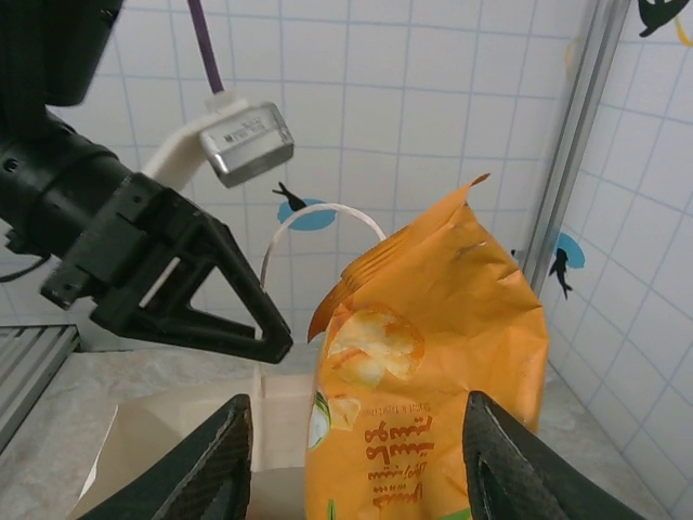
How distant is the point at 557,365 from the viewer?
2.174 feet

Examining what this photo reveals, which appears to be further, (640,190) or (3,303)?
(3,303)

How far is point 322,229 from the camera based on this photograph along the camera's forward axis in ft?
2.089

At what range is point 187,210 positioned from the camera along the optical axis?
19.1 cm

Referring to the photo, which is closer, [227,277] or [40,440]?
[227,277]

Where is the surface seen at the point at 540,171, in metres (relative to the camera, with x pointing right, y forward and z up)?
(0.287, 0.636, 0.134)

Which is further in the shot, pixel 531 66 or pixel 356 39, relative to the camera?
pixel 531 66

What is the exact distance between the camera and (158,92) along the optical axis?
0.520m

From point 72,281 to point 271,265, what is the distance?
1.595 ft

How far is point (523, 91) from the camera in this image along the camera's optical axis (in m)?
0.575

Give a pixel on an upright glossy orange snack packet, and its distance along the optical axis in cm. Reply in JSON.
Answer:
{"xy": [434, 314], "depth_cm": 11.8}

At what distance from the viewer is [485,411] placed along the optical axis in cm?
8.2

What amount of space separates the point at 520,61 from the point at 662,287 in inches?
13.04

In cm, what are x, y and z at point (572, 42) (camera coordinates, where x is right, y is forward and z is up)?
(29.2, 55.1, 28.7)

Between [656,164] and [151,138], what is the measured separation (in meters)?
0.614

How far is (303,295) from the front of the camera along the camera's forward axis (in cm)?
68.8

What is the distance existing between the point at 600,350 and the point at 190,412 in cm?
55.3

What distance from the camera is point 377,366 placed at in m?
0.125
